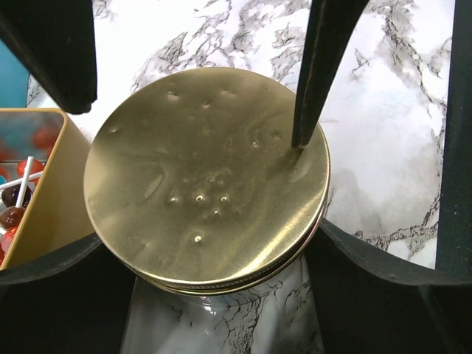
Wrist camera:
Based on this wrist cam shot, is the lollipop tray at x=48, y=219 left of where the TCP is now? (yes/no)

Yes.

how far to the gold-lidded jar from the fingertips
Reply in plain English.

It's 6.3 cm.

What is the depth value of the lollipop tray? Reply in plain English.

Estimated at 12.1 cm.

